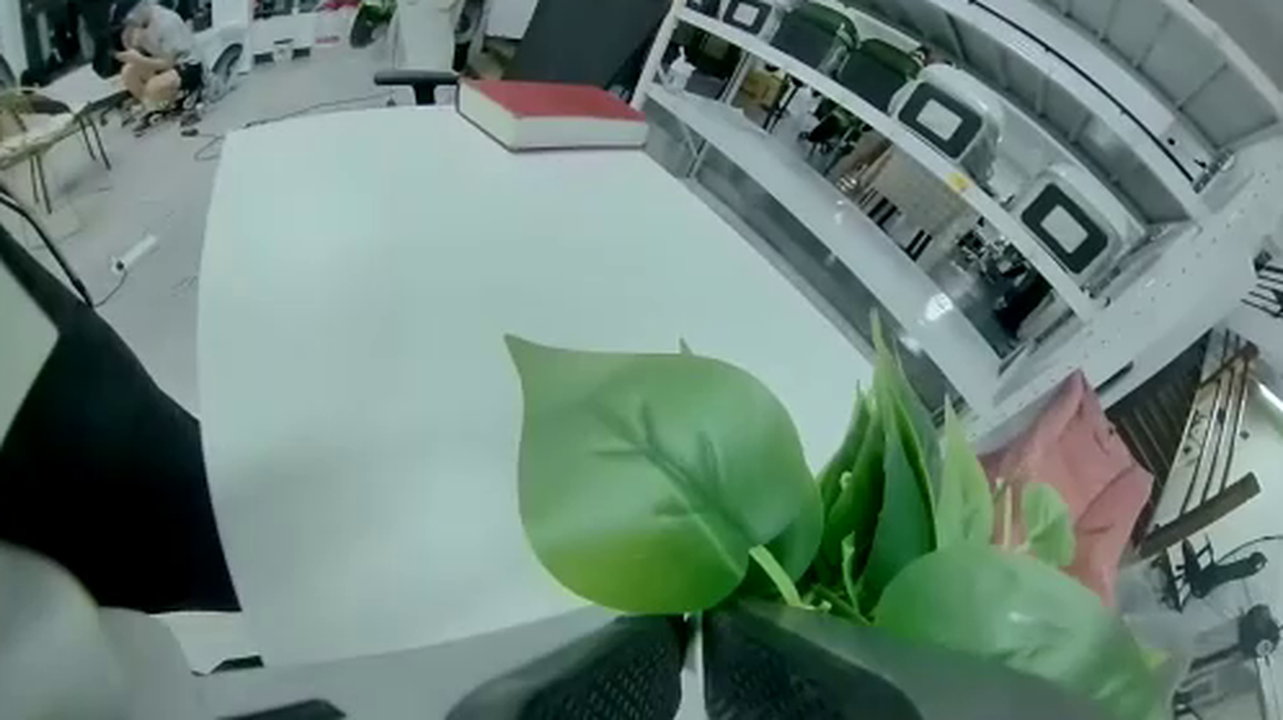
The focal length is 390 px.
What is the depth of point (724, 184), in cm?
221.1
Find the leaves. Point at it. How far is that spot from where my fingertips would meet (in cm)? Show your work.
Where the fingertips would meet: pixel (669, 584), depth ~ 10.7 cm
Leaves: pixel (662, 473), depth ~ 9.0 cm
Ahead = object depth - fingertip depth = 9.0 - 10.7 = -1.7 cm
Right of the fingertips ~ 0.0 cm
Down from the fingertips ~ -3.6 cm
Distance = sqrt(ahead**2 + right**2 + down**2) = sqrt((-1.7)**2 + 0.0**2 + (-3.6)**2) = 4.0 cm
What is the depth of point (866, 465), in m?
0.118
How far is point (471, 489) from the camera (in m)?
0.209
